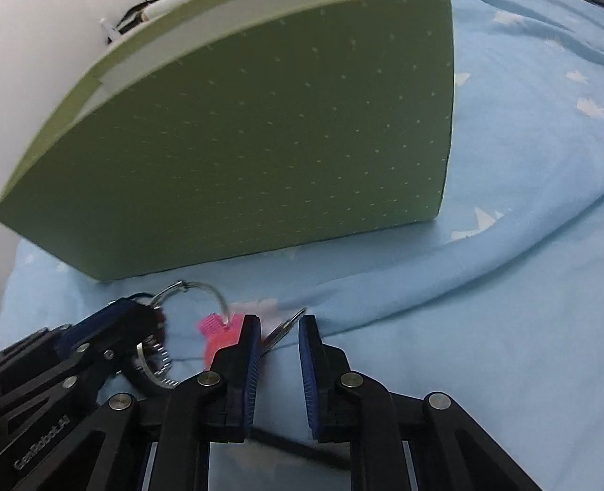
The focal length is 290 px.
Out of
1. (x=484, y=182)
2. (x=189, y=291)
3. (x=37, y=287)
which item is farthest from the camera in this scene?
(x=37, y=287)

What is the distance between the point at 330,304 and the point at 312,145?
65 mm

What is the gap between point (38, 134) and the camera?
0.136 meters

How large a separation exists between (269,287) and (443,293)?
0.081 metres

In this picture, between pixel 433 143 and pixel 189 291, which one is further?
pixel 189 291

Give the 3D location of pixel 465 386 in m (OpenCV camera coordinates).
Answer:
(0.065, 0.054, 0.090)

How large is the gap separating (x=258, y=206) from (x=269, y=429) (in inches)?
3.82

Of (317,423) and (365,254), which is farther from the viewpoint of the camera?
(365,254)

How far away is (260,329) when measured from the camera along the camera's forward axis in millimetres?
126

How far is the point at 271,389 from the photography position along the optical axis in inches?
4.48

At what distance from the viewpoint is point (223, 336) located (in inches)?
4.82

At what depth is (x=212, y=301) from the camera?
145 millimetres

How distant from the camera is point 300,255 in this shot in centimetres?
14.3

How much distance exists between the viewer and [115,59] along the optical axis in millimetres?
183

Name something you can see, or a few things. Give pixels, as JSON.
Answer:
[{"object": "small ring", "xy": [221, 301]}]

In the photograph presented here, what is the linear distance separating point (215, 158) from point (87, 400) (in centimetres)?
10.3

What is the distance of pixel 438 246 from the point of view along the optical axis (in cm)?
12.3

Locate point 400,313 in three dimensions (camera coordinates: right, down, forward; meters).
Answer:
(0.041, 0.028, 0.114)
